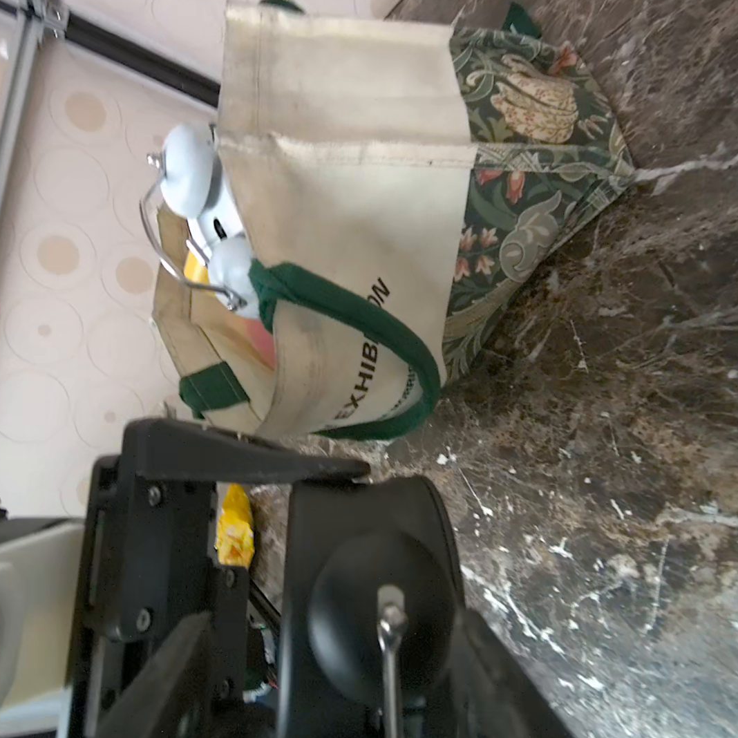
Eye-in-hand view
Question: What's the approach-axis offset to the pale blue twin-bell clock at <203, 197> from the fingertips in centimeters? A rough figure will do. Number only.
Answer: 20

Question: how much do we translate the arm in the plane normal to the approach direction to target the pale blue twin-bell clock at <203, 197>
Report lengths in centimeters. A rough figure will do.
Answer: left by 7 / up by 5

